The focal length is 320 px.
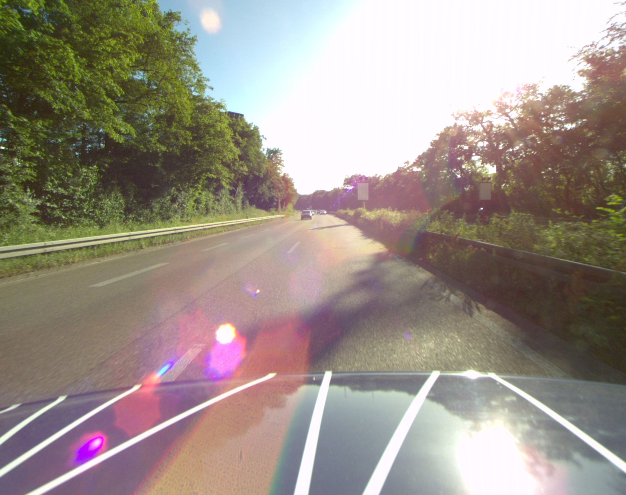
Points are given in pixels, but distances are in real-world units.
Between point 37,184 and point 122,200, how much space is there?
4.63m

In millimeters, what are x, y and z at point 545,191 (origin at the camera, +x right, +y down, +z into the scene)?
(21732, -5233, 28224)

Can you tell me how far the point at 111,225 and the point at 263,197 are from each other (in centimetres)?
4531

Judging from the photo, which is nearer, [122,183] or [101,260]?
[101,260]

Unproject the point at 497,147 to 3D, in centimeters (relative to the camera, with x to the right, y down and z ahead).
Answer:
(1998, -1085, 3245)

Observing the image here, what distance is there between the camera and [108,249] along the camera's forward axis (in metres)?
12.6

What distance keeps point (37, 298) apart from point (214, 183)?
28.9 meters

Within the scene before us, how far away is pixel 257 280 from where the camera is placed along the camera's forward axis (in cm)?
792

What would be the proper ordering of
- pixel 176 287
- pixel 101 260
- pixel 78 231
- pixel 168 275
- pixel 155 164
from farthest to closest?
1. pixel 155 164
2. pixel 78 231
3. pixel 101 260
4. pixel 168 275
5. pixel 176 287

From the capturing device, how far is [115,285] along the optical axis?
8068 mm

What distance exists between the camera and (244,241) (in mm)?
17925

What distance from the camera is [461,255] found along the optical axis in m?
7.29

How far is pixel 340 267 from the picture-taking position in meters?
9.26

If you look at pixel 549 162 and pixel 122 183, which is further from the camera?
pixel 549 162

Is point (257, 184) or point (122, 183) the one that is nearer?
point (122, 183)

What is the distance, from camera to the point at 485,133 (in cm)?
3880

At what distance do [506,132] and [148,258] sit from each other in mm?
35640

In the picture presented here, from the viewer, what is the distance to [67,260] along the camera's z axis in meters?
10.5

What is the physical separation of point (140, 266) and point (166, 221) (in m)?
13.8

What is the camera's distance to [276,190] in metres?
65.8

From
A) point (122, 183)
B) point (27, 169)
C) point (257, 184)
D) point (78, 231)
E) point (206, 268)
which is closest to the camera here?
point (206, 268)

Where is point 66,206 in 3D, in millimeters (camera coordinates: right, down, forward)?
(-11565, -1989, 15479)

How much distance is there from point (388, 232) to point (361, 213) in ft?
51.8
